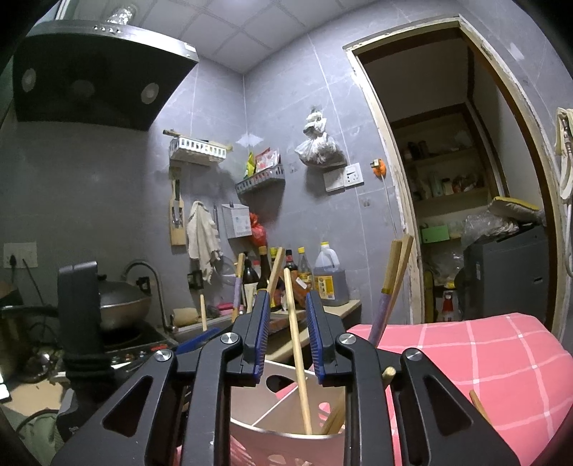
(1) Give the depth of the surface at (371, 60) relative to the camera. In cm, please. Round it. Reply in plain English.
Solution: 83 cm or so.
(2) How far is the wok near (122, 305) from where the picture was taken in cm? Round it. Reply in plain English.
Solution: Close to 39 cm.
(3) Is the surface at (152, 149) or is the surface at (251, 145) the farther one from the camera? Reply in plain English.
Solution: That would be the surface at (251, 145).
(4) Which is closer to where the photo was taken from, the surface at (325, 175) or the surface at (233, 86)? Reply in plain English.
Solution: Looks like the surface at (325, 175).
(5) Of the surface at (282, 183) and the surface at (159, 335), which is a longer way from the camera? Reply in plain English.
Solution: That's the surface at (282, 183).
